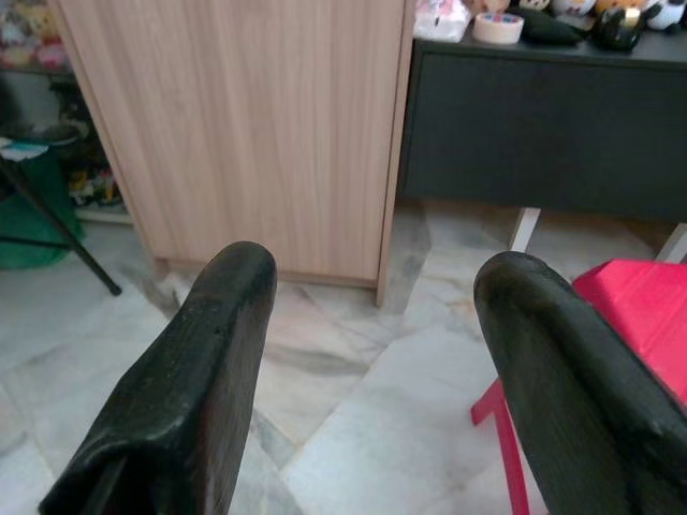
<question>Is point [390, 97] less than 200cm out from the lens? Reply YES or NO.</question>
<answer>YES</answer>
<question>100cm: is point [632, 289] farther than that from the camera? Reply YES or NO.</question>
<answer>NO</answer>
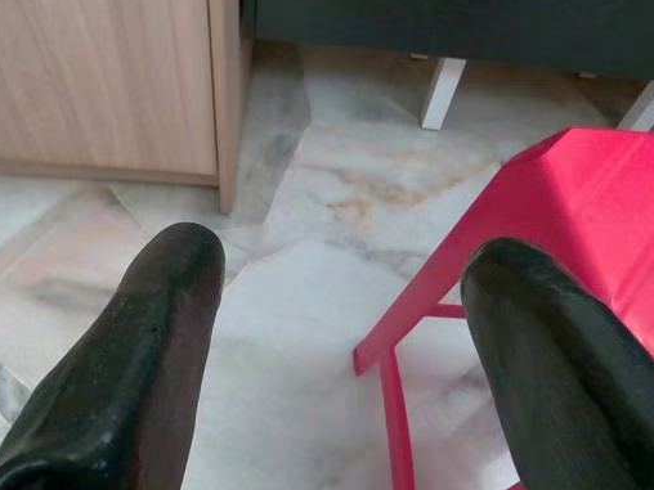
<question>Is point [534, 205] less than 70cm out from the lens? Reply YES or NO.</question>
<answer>YES</answer>
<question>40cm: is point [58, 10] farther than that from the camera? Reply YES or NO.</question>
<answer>YES</answer>
